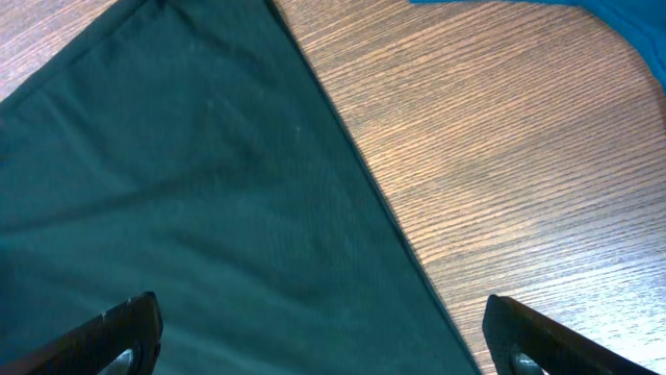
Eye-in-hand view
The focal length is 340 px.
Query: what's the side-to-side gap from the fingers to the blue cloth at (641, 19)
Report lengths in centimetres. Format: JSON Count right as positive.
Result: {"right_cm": 16.6}
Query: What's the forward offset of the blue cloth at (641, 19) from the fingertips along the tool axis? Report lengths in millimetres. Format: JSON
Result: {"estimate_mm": 131}
